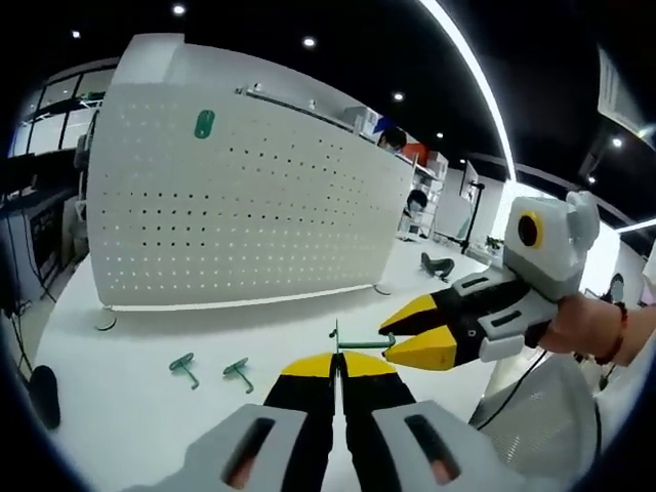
1. What's the distance from my viewpoint to point [462, 396]?
26.4 centimeters.
2. Please give distance of point [375, 129] from point [499, 274].
404.1 centimeters.
3. please estimate depth for point [499, 274]
14.5 centimeters.
4. From where this photo was taken, how far away is point [258, 395]?
22.0 centimeters.
5. depth from camera for point [375, 129]
345.6 centimeters.
6. Which would the camera see as farther away: point [202, 400] or point [325, 84]?
Point [325, 84].
7. I want to know how far point [226, 172] is from the camera.
28.7 centimeters.
8. Roughly how far is point [202, 400] from point [226, 172] in the actual scene?
31.8 centimeters.
